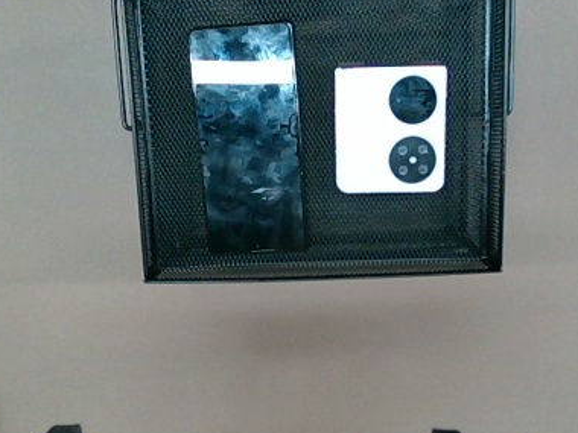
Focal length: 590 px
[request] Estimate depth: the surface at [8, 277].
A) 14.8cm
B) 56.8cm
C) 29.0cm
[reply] B)
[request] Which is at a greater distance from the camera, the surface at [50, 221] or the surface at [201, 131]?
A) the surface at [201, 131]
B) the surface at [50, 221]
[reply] B)
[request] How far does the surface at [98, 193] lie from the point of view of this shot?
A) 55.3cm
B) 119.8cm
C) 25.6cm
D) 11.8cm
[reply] A)
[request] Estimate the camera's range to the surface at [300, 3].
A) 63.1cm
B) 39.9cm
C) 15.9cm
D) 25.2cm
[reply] B)
